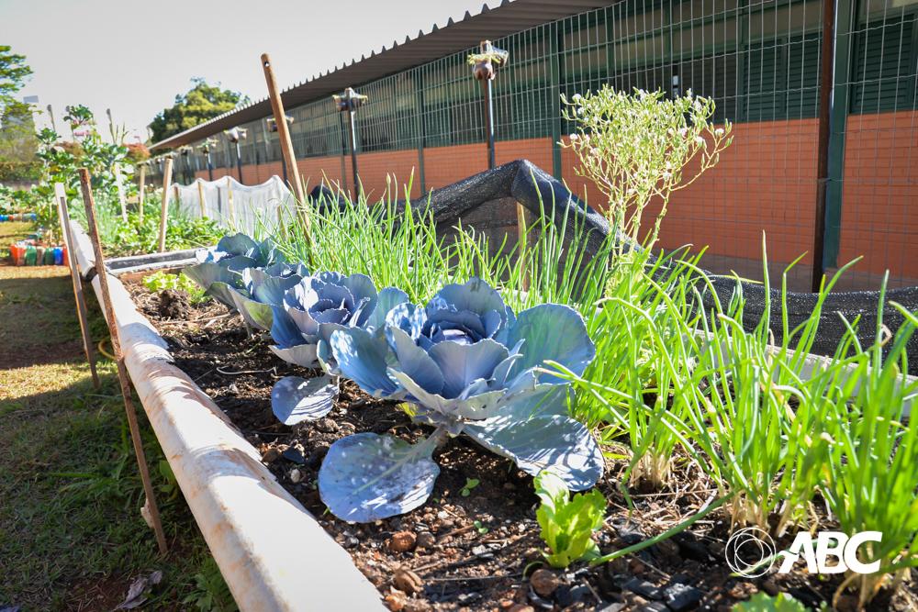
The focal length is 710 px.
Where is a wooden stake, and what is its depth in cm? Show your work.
Pixel: (120, 355)
Edge pixels: (84, 168), (162, 553)
Apparent size = sqrt((162 - 84)^2 + (553 - 168)^2) = 393 px
Real size: about 83.7 cm
Depth = focal length * real size / apparent size = 710 * 83.7 / 393 = 151.2 cm
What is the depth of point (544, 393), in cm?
119.9
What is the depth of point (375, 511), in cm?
108.3
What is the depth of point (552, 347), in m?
1.16
